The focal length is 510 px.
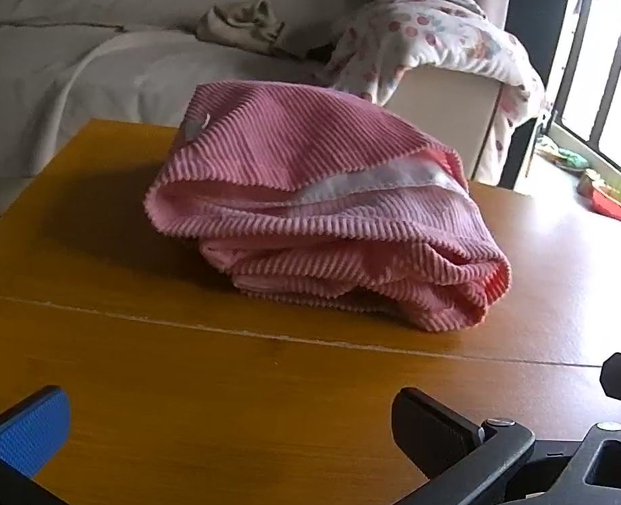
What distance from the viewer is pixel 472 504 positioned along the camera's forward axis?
75 mm

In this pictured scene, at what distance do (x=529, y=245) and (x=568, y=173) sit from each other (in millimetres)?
3255

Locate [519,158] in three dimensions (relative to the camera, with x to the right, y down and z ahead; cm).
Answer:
(69.7, -30.8, 155.0)

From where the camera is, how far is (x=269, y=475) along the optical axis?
0.156 metres

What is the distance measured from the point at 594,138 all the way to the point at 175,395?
12.875ft

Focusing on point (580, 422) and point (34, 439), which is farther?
point (580, 422)

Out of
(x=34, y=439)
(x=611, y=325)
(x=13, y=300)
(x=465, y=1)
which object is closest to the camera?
(x=34, y=439)

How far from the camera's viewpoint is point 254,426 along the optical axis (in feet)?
0.571

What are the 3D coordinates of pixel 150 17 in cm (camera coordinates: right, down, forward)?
(-46.9, -73.5, 138.5)

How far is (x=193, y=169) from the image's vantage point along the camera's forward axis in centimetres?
22.6

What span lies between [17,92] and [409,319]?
3.258 feet

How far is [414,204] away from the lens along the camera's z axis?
246 mm

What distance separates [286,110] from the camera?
0.287 meters

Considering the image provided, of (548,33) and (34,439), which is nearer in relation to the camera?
(34,439)

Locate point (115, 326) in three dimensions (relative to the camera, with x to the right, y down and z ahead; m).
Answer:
(-0.082, 0.031, 0.200)

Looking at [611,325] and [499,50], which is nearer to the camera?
[611,325]

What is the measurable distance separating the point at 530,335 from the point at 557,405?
57mm

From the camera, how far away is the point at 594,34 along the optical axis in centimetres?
322.9

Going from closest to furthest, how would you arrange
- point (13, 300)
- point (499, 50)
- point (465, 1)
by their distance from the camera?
1. point (13, 300)
2. point (499, 50)
3. point (465, 1)

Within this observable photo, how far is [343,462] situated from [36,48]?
3.902 feet

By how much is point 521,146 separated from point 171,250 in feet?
4.984

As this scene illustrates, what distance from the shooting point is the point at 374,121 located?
285 mm

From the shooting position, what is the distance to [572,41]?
138.08 inches
